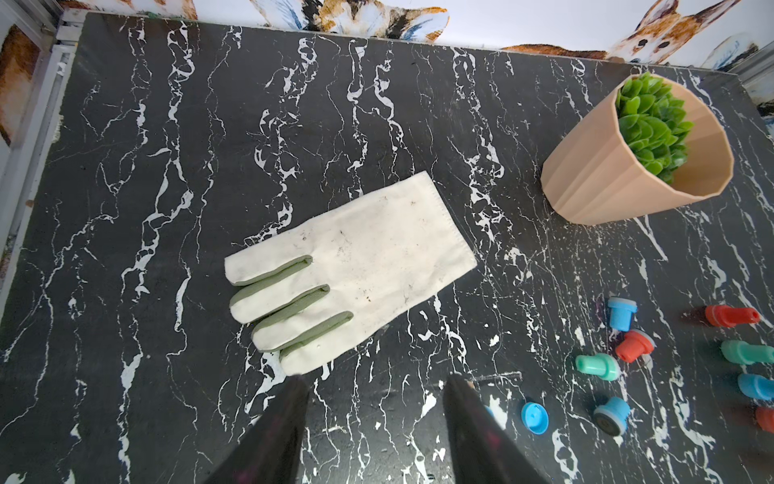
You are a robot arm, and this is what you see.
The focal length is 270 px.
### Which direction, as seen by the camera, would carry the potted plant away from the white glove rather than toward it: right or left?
right

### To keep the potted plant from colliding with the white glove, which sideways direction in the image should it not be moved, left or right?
left

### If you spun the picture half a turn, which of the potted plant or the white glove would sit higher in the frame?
the white glove

